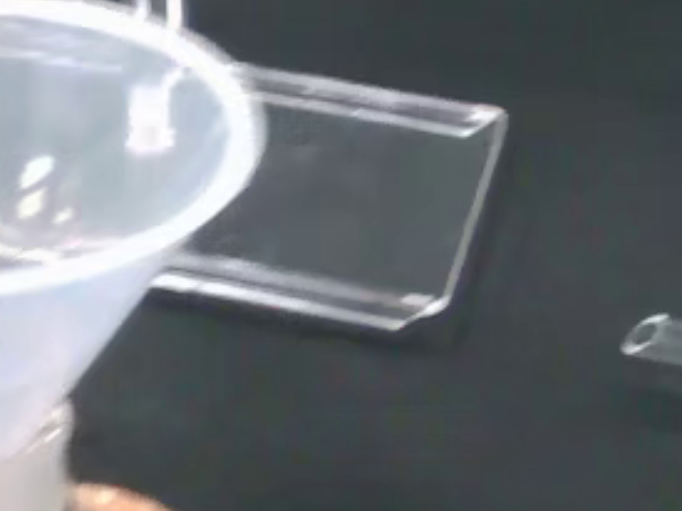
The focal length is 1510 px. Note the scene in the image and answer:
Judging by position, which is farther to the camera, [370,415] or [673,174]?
[673,174]

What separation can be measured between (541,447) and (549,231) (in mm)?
86

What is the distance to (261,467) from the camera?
396mm

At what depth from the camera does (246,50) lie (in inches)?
20.92

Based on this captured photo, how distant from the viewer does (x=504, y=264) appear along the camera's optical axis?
0.450m

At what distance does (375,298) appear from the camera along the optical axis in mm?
436

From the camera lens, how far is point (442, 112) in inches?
19.70

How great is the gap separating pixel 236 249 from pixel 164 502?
92 mm

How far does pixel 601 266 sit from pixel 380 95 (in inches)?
4.13

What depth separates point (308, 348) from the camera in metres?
0.426

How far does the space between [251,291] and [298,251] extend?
0.021 metres

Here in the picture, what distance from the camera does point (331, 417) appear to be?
0.407 m

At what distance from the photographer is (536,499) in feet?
1.264

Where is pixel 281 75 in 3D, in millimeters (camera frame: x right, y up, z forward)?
(-20, 61, 518)

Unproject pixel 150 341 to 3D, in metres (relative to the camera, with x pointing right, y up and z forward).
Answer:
(-0.052, -0.024, 0.428)

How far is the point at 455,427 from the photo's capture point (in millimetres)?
403

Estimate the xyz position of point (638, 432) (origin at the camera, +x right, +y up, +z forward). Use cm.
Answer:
(7.9, -4.8, 40.1)

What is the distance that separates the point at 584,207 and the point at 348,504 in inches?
5.34

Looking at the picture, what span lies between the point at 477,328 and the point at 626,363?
43 mm
